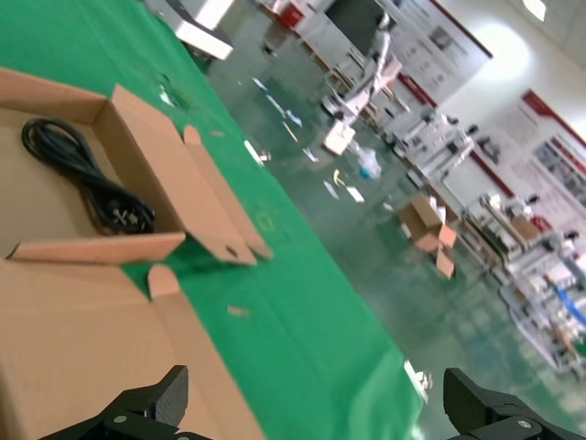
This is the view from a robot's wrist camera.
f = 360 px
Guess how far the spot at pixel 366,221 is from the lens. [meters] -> around 3.691 meters
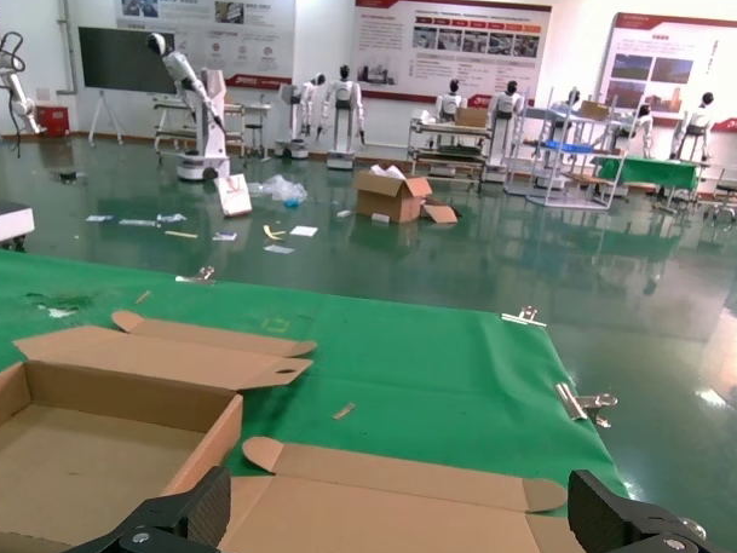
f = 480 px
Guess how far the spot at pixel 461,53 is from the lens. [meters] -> around 6.291 meters
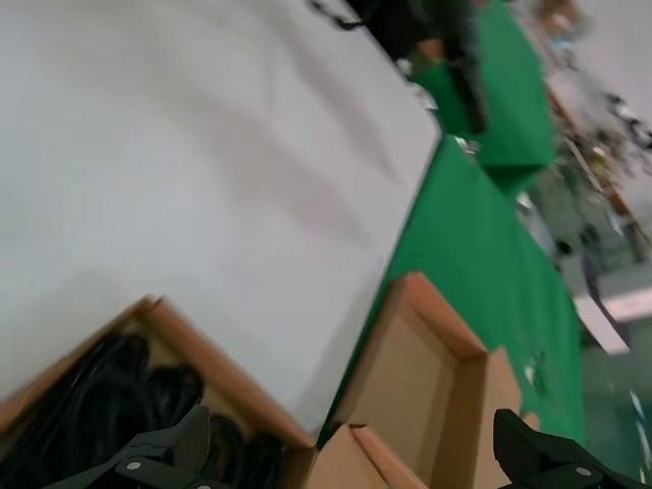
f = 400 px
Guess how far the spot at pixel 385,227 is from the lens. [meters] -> around 0.618 meters
